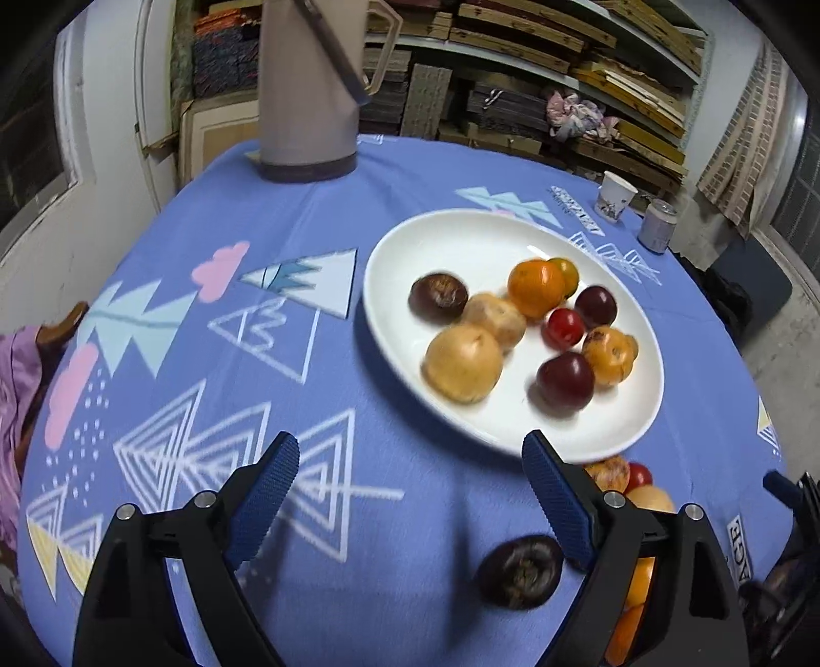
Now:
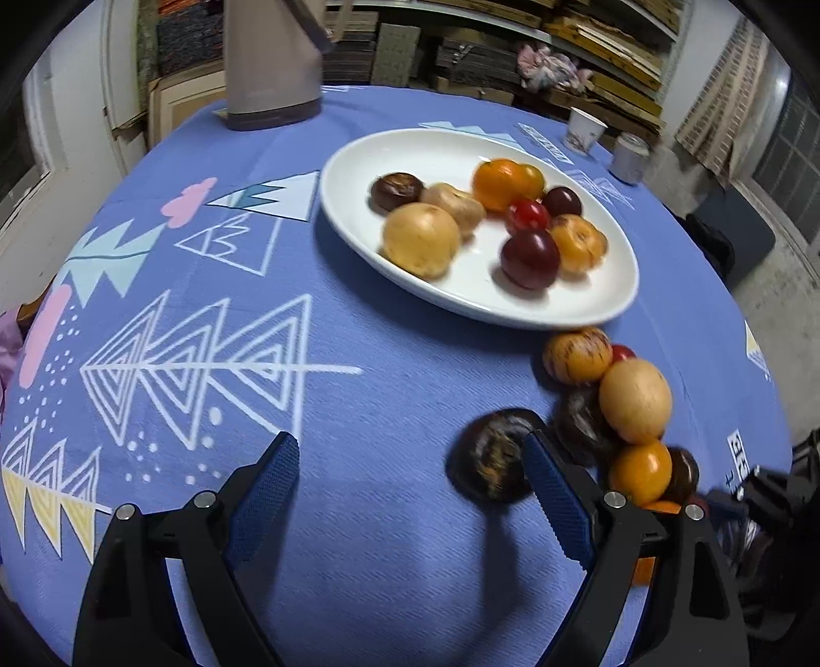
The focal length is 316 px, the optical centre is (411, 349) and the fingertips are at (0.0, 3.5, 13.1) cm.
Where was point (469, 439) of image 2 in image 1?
[496, 563]
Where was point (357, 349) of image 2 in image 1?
[399, 473]
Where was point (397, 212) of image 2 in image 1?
[443, 334]
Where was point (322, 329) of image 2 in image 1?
[366, 449]
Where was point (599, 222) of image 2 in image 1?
[631, 324]
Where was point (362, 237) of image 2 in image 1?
[404, 355]
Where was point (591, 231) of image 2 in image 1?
[625, 344]
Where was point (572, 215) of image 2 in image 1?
[608, 327]
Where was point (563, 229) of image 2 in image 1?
[599, 345]
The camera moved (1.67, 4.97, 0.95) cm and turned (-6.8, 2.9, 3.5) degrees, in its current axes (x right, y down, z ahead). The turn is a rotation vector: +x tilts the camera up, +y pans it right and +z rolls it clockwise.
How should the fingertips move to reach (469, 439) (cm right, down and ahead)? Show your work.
Match in image 1: (496, 563)
Lens distortion: too large to triangulate
Depth: about 12.9 cm
Right of the camera: about 2.5 cm
Down from the camera: about 3.8 cm
From the fingertips = (right, down, depth) - fingertips = (2.5, 3.8, 12.9) - (0.0, 3.5, 13.1) = (2.5, 0.3, -0.2) cm
Between the fingers? maybe
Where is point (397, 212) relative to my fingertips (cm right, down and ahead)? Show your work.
Match in image 1: (443, 334)
Lens distortion: too large to triangulate
Depth: about 16.8 cm
Right of the camera: about -0.8 cm
Down from the camera: about -7.8 cm
From the fingertips = (right, down, depth) - fingertips = (-0.8, -7.8, 16.8) - (0.0, 3.5, 13.1) = (-0.8, -11.3, 3.7) cm
Between the fingers? no
